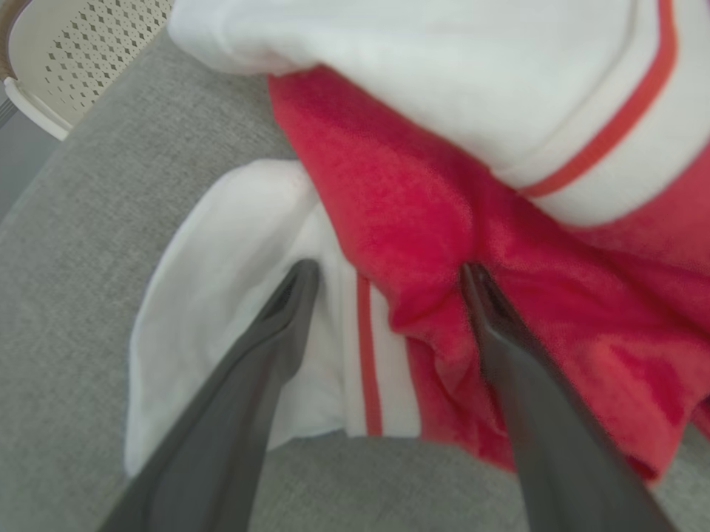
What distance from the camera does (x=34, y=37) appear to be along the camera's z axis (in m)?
0.323

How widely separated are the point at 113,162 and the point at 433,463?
0.123 metres

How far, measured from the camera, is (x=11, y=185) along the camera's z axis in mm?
419

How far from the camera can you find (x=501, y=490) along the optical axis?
3.64 inches

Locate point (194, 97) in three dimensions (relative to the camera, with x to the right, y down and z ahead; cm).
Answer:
(-4.8, -5.1, 10.9)

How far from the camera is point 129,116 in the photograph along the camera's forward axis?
0.358 feet

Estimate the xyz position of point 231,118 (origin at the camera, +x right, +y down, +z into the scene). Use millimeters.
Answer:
(-36, -44, 107)

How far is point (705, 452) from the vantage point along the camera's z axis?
9.1 centimetres

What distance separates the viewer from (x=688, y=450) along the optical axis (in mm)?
92

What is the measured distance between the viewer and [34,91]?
31.3cm

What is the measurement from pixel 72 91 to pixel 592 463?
494 millimetres

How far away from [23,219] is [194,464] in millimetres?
100

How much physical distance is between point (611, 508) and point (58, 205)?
0.147m

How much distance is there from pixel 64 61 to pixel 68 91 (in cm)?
3.0

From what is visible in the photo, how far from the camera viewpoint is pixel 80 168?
0.356 ft

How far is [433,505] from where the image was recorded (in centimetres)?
9.3

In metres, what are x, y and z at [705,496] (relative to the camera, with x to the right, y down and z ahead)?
(0.097, 0.065, 0.091)
